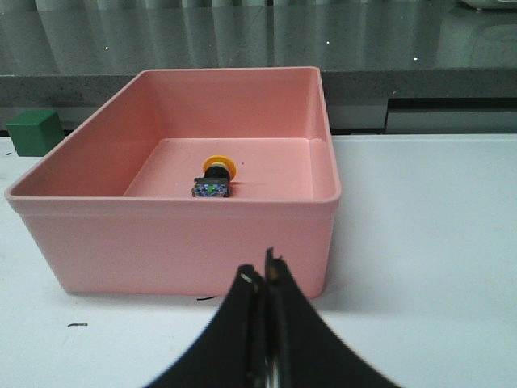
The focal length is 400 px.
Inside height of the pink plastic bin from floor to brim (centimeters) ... 9.7 cm
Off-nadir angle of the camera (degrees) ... 57 degrees
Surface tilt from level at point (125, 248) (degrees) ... 87 degrees
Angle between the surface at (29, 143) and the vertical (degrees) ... 0 degrees
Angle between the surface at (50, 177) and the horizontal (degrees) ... 85 degrees
